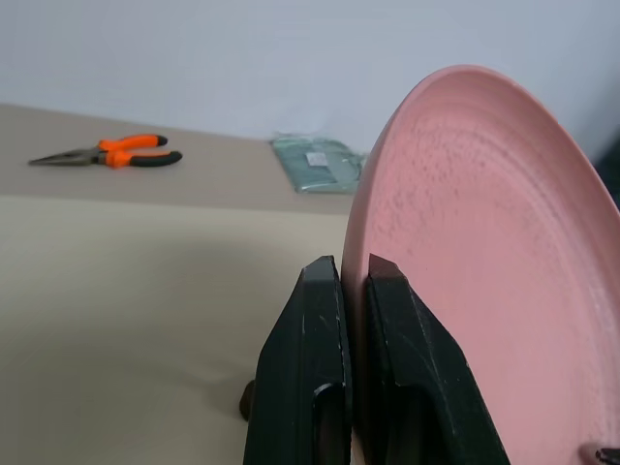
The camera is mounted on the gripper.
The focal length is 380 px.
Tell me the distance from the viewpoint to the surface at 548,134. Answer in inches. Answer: 7.1 in
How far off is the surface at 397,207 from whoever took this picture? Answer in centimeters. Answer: 12.9 cm
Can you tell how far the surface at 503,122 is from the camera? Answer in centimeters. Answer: 17.1 cm
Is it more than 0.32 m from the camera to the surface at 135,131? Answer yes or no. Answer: yes
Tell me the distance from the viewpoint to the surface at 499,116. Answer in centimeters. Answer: 16.9 cm
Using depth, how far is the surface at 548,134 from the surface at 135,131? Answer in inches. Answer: 19.7 in
